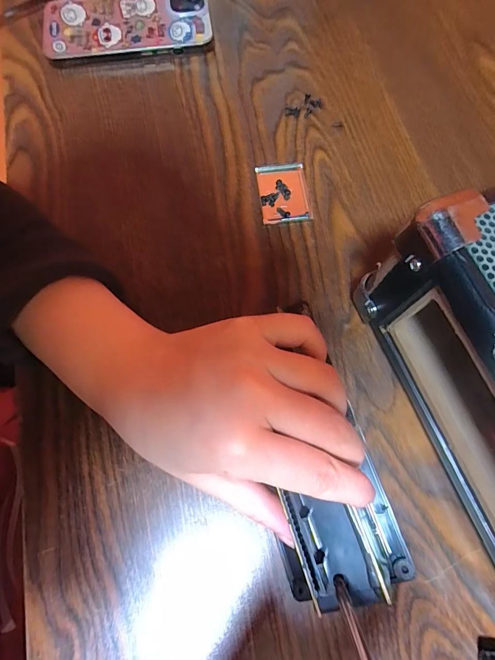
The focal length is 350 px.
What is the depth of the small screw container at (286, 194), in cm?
26.6
